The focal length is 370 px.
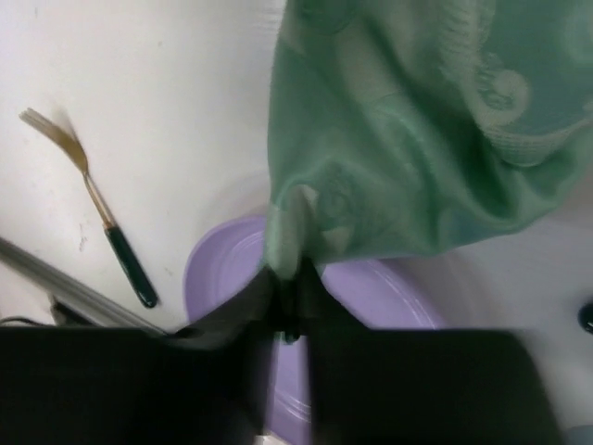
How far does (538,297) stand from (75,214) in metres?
0.382

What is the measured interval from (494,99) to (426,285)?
0.329 feet

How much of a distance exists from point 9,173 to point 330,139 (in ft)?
1.344

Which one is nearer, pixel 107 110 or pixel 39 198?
pixel 107 110

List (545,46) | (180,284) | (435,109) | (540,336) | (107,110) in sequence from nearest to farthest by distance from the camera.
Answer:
(545,46) < (435,109) < (540,336) < (107,110) < (180,284)

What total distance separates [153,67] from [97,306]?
12.25 inches

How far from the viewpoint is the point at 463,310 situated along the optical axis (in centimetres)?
18.7

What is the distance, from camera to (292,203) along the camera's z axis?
0.416 feet

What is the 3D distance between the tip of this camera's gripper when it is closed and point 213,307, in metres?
0.151

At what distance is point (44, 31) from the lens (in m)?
0.258

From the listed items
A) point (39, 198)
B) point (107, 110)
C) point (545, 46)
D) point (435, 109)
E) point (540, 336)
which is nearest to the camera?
point (545, 46)

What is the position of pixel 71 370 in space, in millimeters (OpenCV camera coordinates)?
(-20, 13, 31)

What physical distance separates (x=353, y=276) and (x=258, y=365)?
0.459 feet

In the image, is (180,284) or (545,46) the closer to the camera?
(545,46)

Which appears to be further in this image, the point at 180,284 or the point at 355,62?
the point at 180,284

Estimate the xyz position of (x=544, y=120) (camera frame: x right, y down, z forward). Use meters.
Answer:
(0.081, -0.034, 0.122)

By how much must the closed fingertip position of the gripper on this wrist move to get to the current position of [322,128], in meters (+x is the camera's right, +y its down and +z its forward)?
(0.013, -0.054, -0.011)

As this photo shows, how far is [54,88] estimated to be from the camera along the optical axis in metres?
0.282

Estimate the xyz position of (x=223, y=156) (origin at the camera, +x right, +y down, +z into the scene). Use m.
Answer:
(-0.049, -0.038, 0.220)

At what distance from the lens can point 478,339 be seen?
0.033 metres

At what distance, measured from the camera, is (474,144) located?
139mm

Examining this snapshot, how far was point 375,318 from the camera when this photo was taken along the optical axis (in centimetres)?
21.3

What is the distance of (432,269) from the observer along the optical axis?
18.6cm

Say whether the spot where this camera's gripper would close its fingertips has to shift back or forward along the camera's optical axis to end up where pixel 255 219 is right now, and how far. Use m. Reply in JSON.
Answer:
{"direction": "forward", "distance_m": 0.065}

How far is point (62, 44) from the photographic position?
0.253 m

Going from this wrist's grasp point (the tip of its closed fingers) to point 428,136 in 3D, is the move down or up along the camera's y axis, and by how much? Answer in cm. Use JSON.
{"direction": "up", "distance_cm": 5.0}

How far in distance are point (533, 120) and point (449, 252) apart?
7.4cm
